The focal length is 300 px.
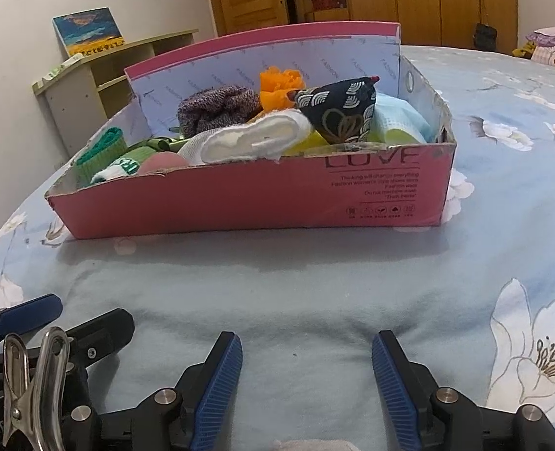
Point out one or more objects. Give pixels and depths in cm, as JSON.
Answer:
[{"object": "white rolled cloth", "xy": [254, 140], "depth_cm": 13.3}, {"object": "dark patterned pouch", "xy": [340, 110], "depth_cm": 15.1}, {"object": "pale blue cloth", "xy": [399, 120], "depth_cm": 15.1}]

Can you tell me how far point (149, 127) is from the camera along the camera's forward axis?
0.320m

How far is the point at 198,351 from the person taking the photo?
0.393 feet

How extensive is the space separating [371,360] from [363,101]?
5.08 inches

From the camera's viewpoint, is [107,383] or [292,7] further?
[292,7]

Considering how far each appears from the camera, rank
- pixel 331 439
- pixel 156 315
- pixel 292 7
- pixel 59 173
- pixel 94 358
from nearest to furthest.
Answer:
pixel 331 439
pixel 94 358
pixel 156 315
pixel 59 173
pixel 292 7

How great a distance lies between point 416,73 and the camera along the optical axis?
19.6cm

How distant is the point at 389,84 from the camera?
0.246m

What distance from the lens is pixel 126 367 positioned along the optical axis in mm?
119

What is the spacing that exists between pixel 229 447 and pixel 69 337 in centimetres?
8.4

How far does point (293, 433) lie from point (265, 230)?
0.109m

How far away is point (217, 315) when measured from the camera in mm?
132

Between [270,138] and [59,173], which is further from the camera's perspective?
[59,173]

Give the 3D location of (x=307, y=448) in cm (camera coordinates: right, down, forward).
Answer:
(0.9, 7.7, 8.4)

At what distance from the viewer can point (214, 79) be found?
274 mm

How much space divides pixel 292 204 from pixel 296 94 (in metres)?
0.063

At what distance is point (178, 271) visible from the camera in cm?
15.9

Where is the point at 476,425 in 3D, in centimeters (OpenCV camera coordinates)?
(5.0, 5.0, 5.1)
